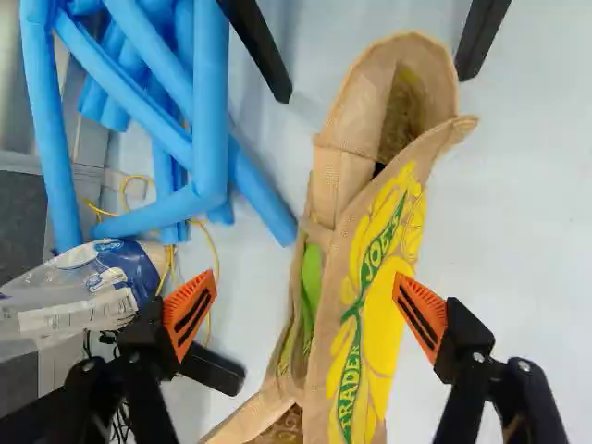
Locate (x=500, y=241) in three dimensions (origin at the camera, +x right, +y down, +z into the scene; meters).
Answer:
(0.357, 0.021, 0.397)

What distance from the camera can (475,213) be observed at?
1.341ft

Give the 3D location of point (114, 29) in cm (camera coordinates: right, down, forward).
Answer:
(-42.7, -45.0, 47.0)

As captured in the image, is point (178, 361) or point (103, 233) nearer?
point (178, 361)

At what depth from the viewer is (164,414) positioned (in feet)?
0.271

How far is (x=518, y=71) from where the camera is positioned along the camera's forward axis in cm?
37.9

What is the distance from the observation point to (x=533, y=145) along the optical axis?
37.6 cm

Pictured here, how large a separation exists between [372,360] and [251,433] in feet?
0.542

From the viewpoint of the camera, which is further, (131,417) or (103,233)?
(103,233)

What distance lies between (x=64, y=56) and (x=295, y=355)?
81.4 cm

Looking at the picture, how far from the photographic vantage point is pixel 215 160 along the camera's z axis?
38.6 cm

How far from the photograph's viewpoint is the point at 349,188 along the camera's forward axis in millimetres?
210

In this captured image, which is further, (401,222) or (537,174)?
(537,174)

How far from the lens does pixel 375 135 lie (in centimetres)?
21.6

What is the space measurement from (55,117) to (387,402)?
88.2cm

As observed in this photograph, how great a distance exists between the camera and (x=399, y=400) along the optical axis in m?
0.469

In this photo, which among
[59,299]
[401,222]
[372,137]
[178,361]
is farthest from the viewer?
[59,299]

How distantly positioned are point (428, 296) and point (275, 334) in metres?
0.485

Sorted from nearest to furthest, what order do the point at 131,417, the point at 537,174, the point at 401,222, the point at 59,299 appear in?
the point at 131,417 < the point at 401,222 < the point at 537,174 < the point at 59,299

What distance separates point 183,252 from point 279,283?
297 millimetres

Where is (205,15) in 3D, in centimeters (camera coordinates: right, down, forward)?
(-16.1, -35.0, 35.0)

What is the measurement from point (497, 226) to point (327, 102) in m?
0.420

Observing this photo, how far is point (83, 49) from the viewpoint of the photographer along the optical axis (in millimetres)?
430
